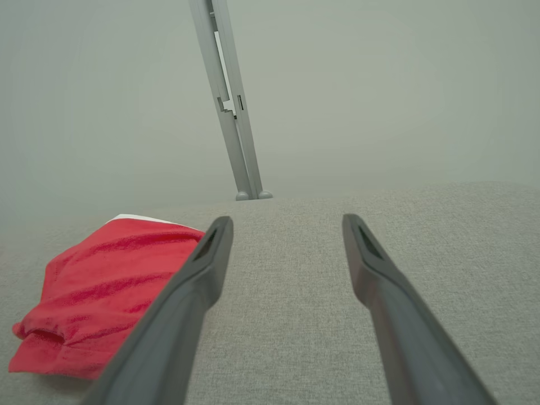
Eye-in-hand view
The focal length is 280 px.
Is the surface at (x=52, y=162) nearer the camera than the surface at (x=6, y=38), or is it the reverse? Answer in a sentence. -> The surface at (x=6, y=38) is in front.
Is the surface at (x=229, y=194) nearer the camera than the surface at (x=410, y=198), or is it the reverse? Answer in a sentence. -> The surface at (x=410, y=198) is in front.
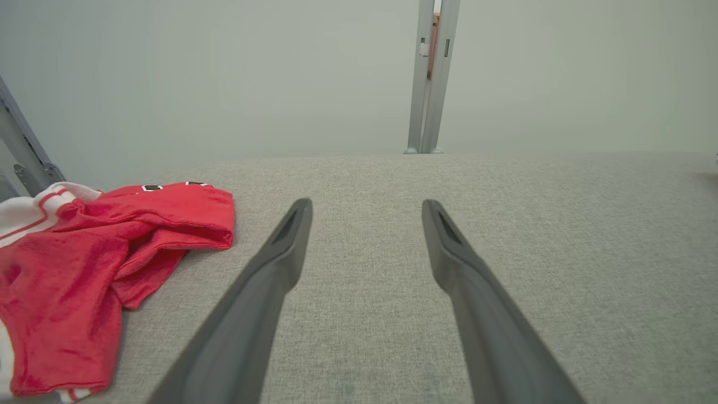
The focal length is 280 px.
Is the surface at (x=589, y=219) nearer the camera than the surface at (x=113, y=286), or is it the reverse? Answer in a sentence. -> The surface at (x=113, y=286) is in front.
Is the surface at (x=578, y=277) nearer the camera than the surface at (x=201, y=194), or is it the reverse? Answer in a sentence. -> The surface at (x=578, y=277) is in front.
